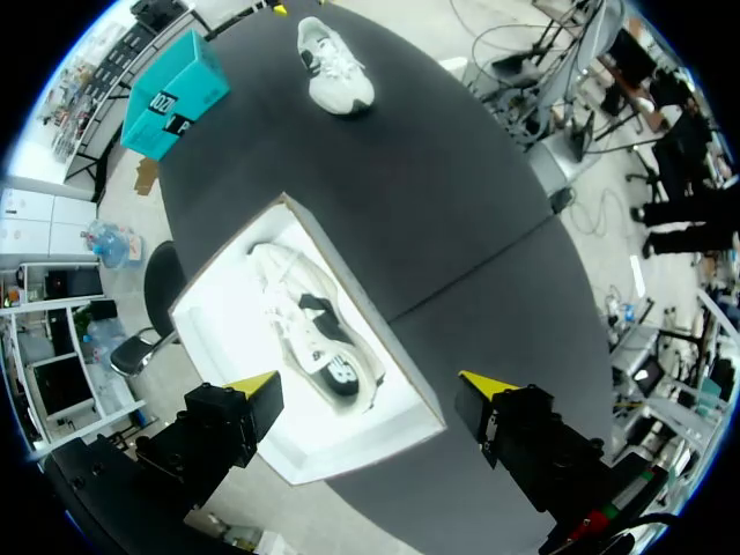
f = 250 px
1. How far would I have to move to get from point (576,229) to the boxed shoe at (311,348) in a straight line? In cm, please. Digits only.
153.1
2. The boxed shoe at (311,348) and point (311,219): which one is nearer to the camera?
boxed shoe at (311,348)
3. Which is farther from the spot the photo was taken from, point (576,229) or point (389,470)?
point (576,229)
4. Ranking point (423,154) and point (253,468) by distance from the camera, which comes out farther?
point (253,468)
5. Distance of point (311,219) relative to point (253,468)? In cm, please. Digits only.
192.7
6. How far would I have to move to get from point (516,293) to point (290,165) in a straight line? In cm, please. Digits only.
44.9
